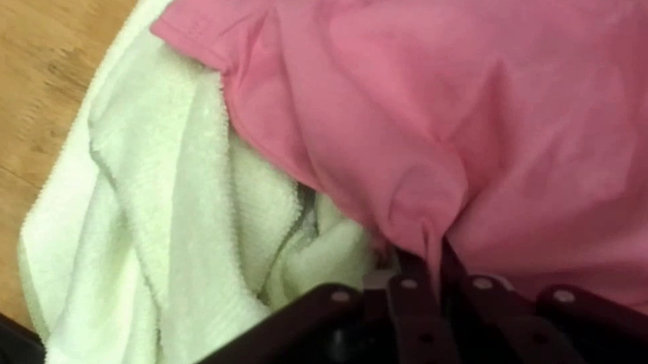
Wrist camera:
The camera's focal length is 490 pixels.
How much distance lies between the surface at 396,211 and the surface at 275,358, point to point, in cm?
Close to 6.7 cm.
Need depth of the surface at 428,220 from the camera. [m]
Roughly 0.144 m.
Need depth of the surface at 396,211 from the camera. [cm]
It's roughly 14.7 cm from the lens.
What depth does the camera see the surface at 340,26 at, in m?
Looks like 0.162 m.
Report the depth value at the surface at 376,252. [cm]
The depth is 15.7 cm.
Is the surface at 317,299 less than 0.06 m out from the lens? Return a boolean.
False
